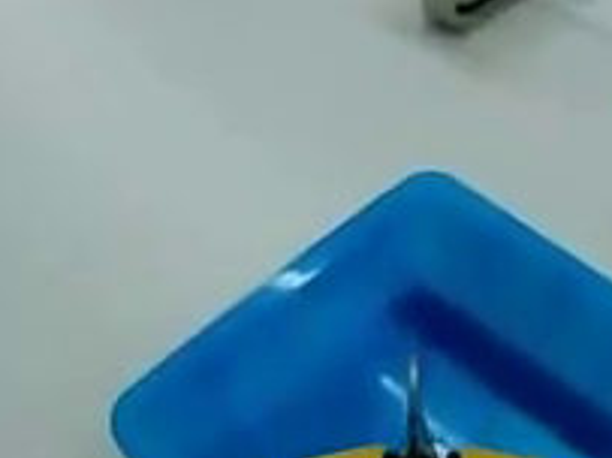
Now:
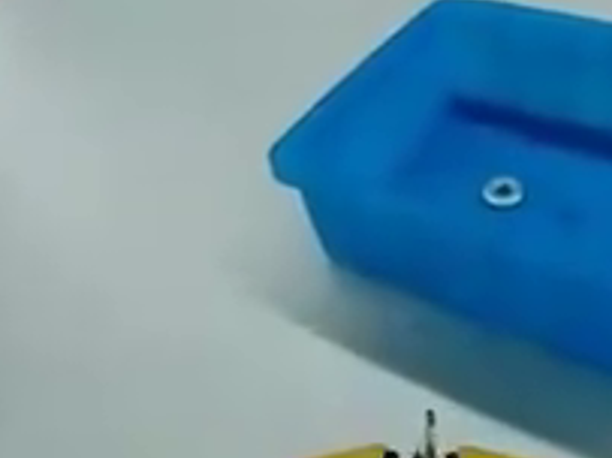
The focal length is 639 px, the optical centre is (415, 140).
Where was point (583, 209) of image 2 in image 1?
out of view
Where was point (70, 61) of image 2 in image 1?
[5, 42]
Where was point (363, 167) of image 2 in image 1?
[261, 387]
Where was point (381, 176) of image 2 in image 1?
[287, 388]
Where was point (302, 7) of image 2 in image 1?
[275, 53]
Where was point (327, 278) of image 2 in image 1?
out of view
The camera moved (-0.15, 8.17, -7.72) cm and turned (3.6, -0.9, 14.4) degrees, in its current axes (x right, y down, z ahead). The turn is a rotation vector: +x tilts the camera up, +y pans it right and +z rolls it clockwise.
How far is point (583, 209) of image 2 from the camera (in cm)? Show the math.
Match in image 1: out of view, so can't triangulate
Estimated depth ≈ 23.5 cm
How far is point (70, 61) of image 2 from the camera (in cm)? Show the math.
Match in image 1: (5, 42)
Lens distortion: too large to triangulate
Estimated depth ≈ 41.6 cm
